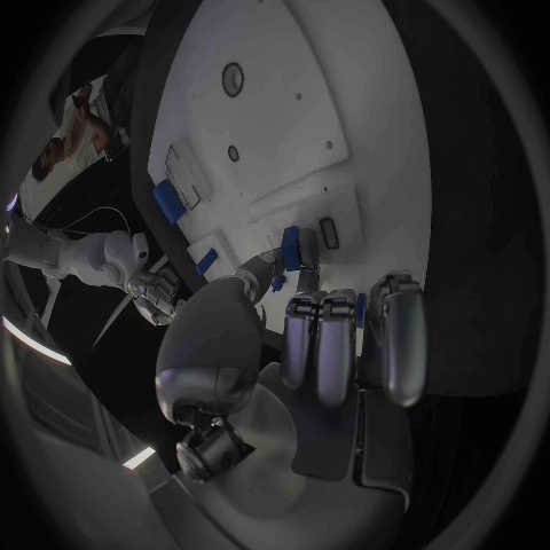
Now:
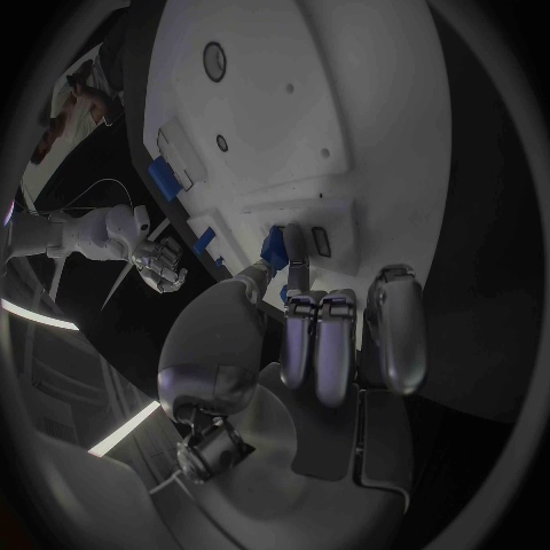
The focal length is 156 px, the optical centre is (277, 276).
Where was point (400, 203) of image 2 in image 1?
[394, 178]
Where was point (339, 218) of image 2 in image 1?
[345, 203]
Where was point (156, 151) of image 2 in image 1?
[161, 175]
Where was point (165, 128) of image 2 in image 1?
[176, 146]
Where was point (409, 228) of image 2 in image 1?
[405, 199]
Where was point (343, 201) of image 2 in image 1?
[346, 187]
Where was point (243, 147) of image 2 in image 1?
[254, 153]
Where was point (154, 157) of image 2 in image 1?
[157, 183]
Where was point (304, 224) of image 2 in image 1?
[312, 218]
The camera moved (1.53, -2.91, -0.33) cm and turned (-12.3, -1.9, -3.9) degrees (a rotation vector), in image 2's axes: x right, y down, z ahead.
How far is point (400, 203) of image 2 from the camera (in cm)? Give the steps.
Match in image 1: (394, 178)
Lens distortion: too large to triangulate
Estimated depth ~ 6.5 cm
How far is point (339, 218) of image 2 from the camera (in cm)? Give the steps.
Match in image 1: (345, 203)
Lens distortion: too large to triangulate
Estimated depth ~ 9.1 cm
